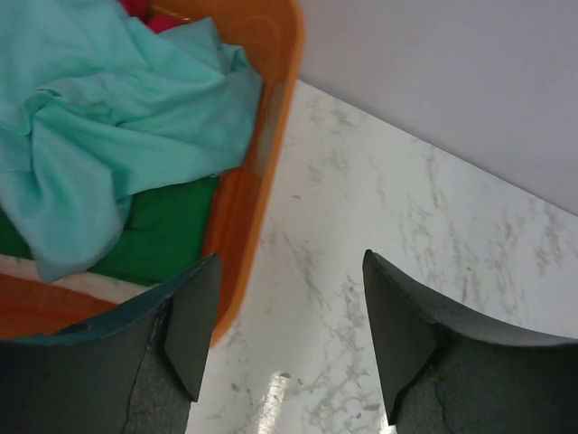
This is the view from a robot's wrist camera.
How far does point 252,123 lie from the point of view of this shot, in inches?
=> Around 15.7 in.
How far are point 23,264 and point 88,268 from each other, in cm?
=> Around 6.7 cm.
